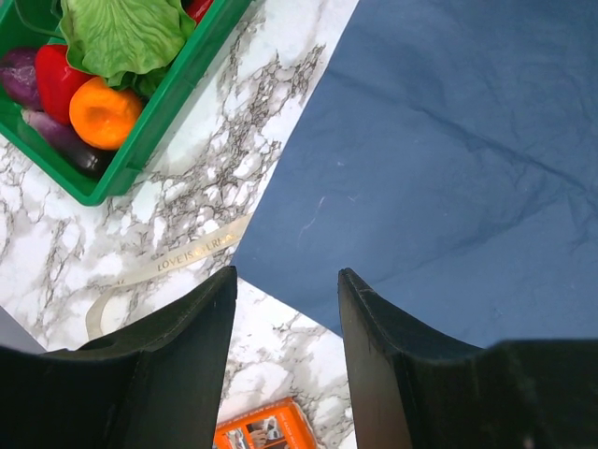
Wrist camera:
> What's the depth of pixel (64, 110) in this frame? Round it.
17in.
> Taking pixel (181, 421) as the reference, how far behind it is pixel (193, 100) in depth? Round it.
15in.
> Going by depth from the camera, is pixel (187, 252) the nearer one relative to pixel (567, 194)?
Nope.
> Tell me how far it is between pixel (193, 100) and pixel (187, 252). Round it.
8in.
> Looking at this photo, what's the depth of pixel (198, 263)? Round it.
18in.
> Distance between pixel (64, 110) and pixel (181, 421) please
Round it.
19in.
